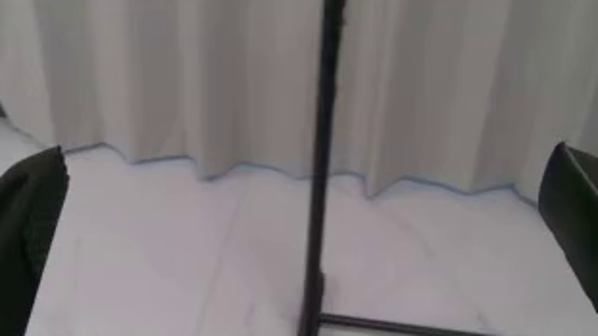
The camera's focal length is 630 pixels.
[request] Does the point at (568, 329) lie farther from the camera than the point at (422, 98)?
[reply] nope
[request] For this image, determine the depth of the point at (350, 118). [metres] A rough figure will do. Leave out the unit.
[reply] 1.5
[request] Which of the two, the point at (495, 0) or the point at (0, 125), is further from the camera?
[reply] point at (0, 125)
